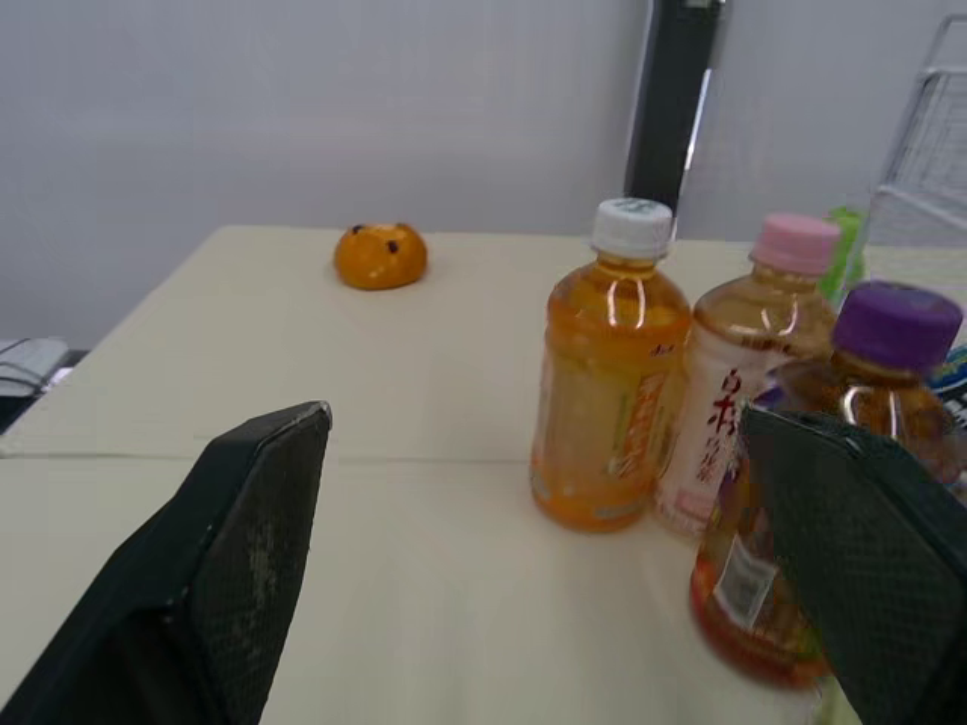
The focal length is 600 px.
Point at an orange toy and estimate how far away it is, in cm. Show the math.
Position in the image: (378, 256)
Opposite edges: (334, 256), (426, 256)
Size in the image = 426 − 334 = 92 px
Actual size ≈ 8.2 cm
Distance = focal length × actual size ÷ size in the image = 600 × 8.2 ÷ 92 = 53.5 cm
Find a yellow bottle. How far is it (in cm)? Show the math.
Position in the image: (620, 317)
Opposite edges: (545, 358), (682, 372)
Size in the image = √((682 − 545)² + (372 − 358)²) = 138 px
Actual size ≈ 5.8 cm
Distance = focal length × actual size ÷ size in the image = 600 × 5.8 ÷ 138 = 25.2 cm
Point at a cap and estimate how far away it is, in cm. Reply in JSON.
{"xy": [895, 325], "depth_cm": 16.4}
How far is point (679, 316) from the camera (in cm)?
24.3
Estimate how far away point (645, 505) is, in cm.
30.0
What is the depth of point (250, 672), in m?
0.068
